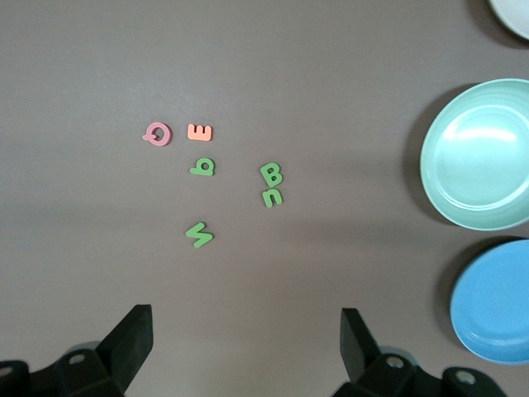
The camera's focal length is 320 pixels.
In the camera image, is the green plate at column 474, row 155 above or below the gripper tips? above
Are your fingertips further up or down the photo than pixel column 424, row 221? down
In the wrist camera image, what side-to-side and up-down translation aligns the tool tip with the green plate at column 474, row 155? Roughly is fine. 30 cm to the right and 10 cm up
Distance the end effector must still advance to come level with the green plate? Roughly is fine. 29 cm
